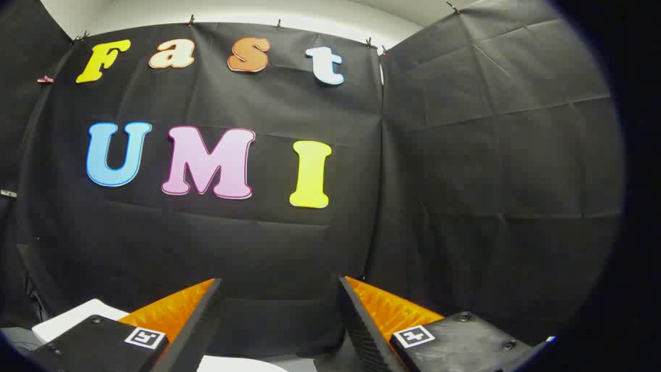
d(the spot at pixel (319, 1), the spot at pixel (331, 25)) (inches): 14
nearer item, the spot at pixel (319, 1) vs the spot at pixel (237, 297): spot at pixel (237, 297)
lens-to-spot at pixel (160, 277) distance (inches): 28
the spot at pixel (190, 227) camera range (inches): 31
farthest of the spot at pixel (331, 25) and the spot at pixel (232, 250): spot at pixel (331, 25)
